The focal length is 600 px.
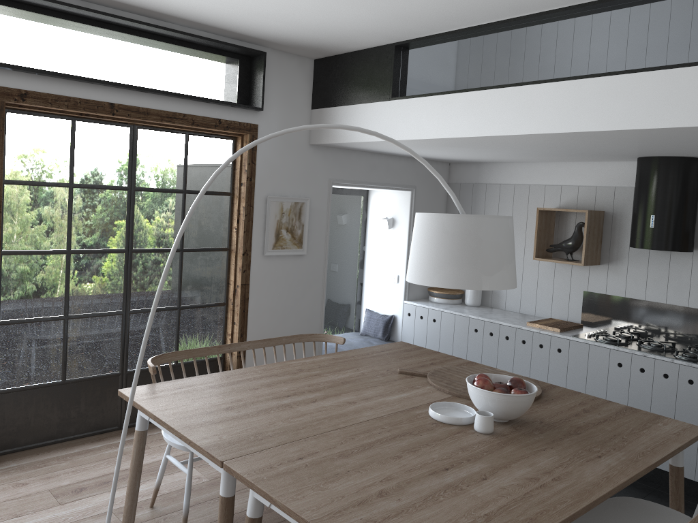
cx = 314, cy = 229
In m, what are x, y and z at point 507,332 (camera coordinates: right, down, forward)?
(1.63, 0.87, 5.06)

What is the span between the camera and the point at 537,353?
4.85 meters

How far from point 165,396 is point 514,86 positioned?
102 inches

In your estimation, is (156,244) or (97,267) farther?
(156,244)

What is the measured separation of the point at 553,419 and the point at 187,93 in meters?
3.17

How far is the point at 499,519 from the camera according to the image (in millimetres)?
1869

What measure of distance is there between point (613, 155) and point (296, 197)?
2.42 meters

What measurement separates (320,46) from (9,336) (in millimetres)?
2904

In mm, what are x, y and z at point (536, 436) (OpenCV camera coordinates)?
(952, 887, 2570)

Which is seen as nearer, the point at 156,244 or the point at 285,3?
the point at 285,3

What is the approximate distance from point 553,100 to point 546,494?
2167mm

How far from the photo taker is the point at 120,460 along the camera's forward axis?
8.36 feet

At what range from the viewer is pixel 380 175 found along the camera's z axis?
18.3 ft

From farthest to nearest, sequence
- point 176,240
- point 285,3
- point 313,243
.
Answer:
1. point 313,243
2. point 285,3
3. point 176,240

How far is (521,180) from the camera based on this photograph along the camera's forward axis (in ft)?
18.4

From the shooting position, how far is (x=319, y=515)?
72.3 inches

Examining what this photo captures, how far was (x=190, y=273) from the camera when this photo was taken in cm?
452

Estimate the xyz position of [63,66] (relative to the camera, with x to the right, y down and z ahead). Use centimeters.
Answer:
(-158, -103, 379)

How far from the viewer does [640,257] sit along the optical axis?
4808 millimetres

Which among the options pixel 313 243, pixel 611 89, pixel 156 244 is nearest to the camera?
pixel 611 89

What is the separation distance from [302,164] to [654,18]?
2685 millimetres

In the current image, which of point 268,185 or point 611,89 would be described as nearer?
point 611,89

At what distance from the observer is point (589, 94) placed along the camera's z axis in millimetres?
3225
